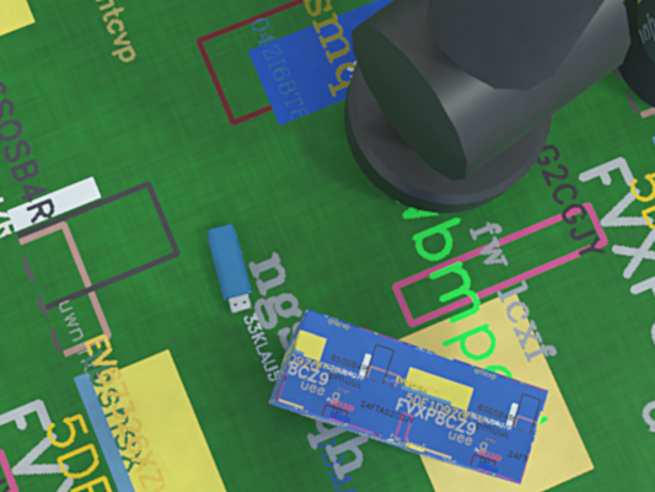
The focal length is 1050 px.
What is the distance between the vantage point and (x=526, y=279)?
1.931 ft

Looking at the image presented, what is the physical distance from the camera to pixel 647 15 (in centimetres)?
56.0

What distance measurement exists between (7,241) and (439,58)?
10.63 inches

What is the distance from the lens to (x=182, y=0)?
1.966ft

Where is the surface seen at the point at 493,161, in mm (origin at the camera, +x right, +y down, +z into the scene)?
(88, -45, 561)

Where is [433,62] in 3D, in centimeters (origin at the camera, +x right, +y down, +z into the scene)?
(4.3, -7.5, 43.6)

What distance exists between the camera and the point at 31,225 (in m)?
0.57

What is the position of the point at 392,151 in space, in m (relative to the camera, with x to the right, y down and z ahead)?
(0.034, -0.050, 0.558)

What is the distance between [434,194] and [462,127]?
0.389 ft

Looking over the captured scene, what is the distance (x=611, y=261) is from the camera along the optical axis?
0.59m

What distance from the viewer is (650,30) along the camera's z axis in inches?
22.00

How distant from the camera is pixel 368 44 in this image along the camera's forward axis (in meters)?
0.47

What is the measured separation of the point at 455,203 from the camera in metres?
0.56

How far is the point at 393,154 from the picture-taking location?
21.97 inches
